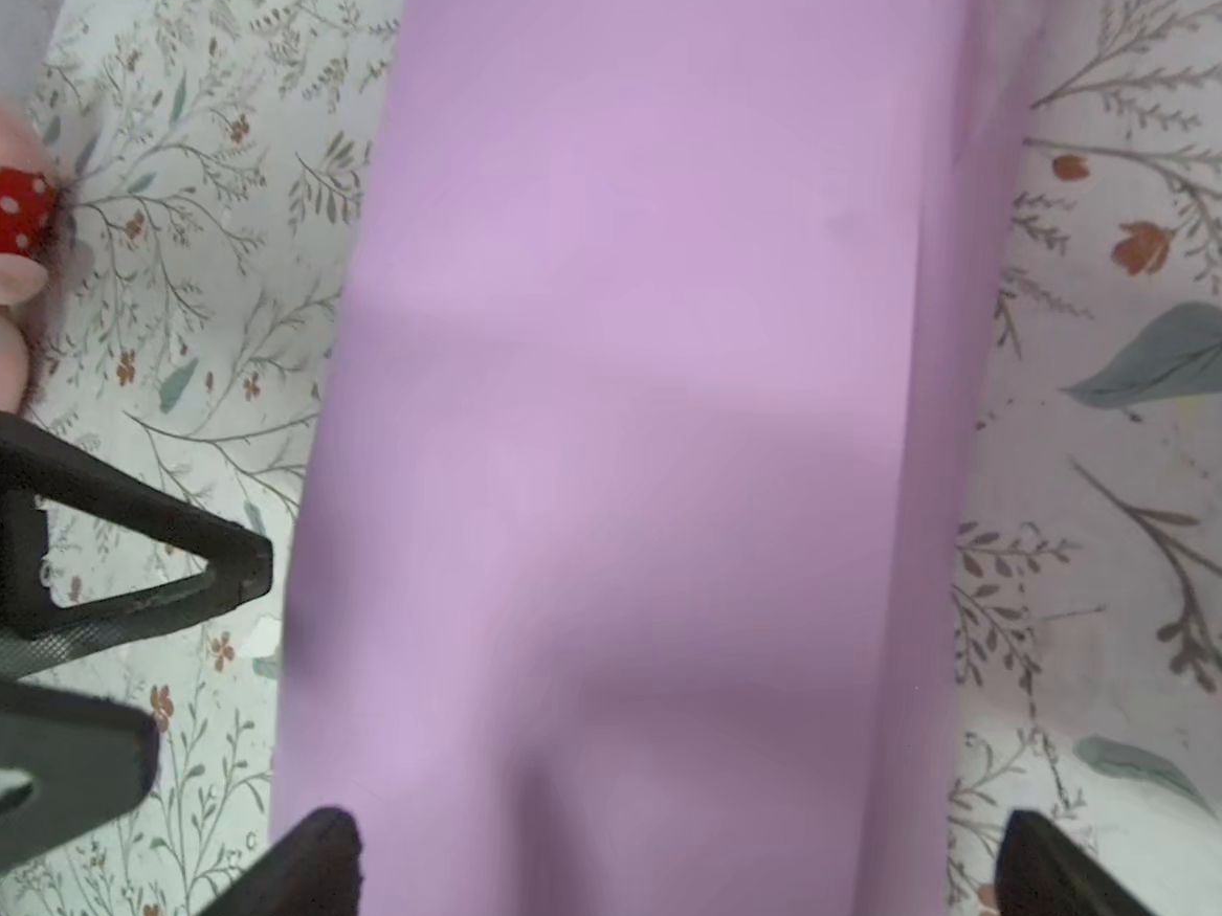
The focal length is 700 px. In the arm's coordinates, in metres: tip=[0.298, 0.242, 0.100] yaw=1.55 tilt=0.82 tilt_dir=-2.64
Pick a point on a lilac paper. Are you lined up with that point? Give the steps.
Lilac paper: at (731, 38)
Going straight down, the gripper lands at: (851, 757)
Gap right in the picture ≈ 0.011 m (measured in the arm's xy plane; from this camera angle, the point appears left of the landing spot)
Gap up in the picture ≈ 0.112 m
Picture right, in the arm's axes = (cos(yaw), sin(yaw)) = (cos(1.55), sin(1.55)) = (0.021, 1.000)
Picture up, in the arm's axes = (-sin(yaw), cos(yaw)) = (-1.000, 0.021)
Move = gap right × picture right + gap up × picture up = 0.011 × (0.021, 1.000) + 0.112 × (-1.000, 0.021) = (-0.112, 0.013) m
Target = tip + move = (0.298, 0.242) + (-0.112, 0.013) = (0.186, 0.255) m
Distance to move = √((-0.112)² + 0.013²) = 0.113 m
Lined up (within 0.02 m)? 0.113 ≥ 0.02, so no
